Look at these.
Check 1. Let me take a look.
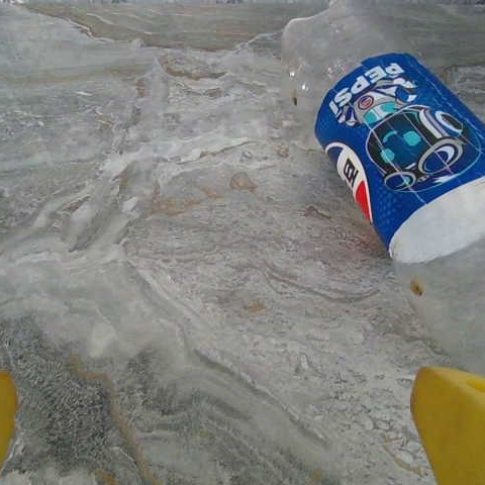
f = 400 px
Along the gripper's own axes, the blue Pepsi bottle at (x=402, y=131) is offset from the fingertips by 77 mm right, 44 mm up and 94 mm forward.
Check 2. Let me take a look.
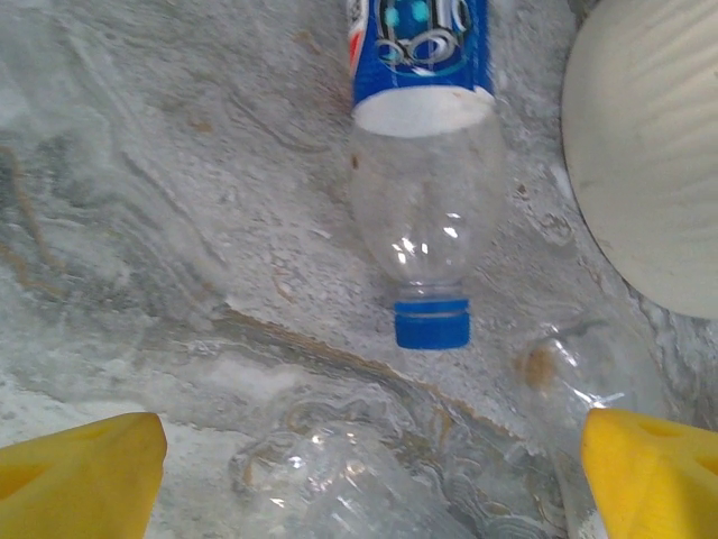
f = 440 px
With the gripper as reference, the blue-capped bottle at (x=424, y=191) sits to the right.
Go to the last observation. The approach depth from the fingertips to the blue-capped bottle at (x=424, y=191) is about 92 mm.
